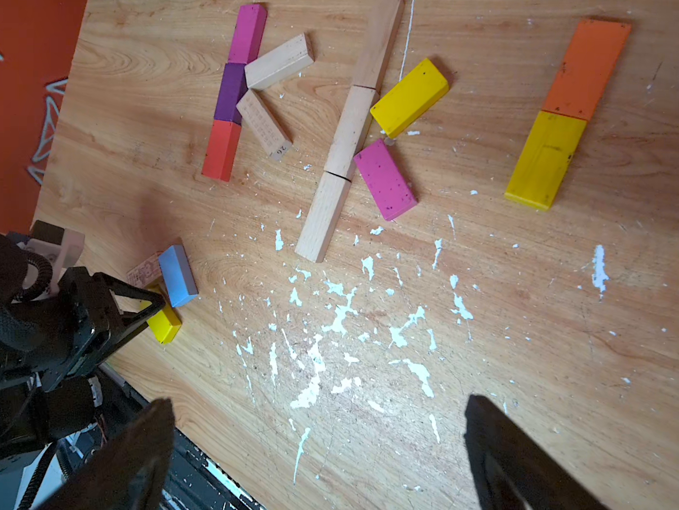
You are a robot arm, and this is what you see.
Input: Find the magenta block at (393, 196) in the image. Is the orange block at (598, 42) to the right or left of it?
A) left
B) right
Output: B
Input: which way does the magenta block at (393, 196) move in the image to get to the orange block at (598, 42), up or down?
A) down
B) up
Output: B
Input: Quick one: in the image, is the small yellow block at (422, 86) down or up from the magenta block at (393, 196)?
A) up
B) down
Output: A
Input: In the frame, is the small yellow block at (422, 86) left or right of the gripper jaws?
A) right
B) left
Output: A
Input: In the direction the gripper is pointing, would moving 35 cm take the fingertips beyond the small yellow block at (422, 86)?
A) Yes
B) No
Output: A
